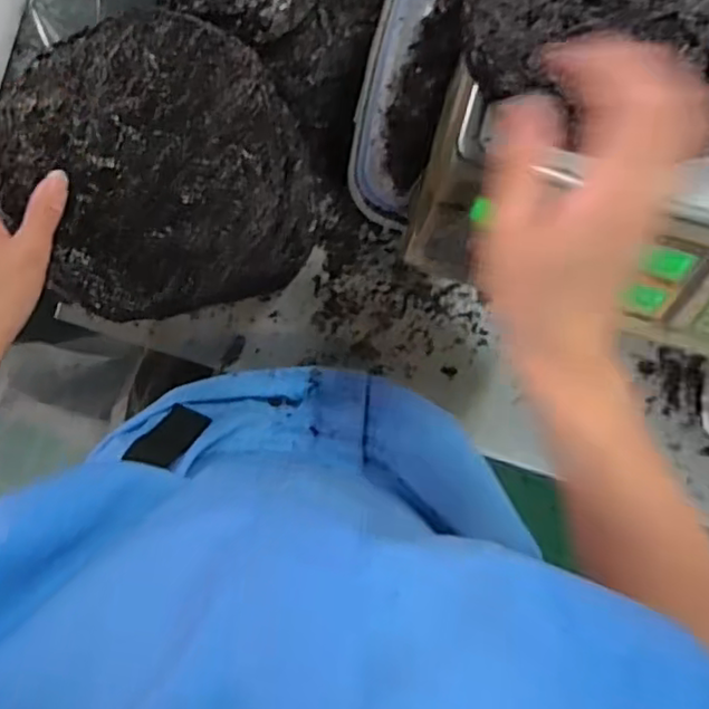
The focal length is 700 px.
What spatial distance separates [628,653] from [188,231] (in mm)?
311

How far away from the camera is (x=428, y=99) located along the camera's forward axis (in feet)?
1.847

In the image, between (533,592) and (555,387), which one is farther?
(555,387)

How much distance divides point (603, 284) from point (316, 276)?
0.428m

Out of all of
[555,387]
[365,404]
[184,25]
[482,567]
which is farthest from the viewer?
[365,404]

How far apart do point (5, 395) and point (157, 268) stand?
33.2cm

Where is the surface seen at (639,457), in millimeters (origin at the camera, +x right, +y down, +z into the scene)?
(120, 40, 370)

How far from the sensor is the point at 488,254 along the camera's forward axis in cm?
35.4

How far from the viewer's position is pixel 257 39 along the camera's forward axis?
0.643 metres

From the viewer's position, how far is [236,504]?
0.996ft

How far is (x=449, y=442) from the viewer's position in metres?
0.558

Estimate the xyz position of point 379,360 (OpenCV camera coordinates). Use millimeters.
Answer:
(18, 0, 759)

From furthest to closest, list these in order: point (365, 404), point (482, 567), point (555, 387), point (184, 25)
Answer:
point (365, 404)
point (184, 25)
point (555, 387)
point (482, 567)

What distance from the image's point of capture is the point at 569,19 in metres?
0.423

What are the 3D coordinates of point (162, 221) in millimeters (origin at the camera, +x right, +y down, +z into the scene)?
(-129, -89, 454)

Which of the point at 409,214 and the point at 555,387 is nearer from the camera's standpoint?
the point at 555,387

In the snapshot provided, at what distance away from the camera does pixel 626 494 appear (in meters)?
0.371

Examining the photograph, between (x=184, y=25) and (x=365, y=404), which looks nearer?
(x=184, y=25)

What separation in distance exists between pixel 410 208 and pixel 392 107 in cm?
8.4

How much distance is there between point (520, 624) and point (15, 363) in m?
0.588

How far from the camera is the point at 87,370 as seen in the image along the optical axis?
2.516 feet

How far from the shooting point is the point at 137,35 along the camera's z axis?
0.415 metres

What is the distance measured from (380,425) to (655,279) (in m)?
0.224
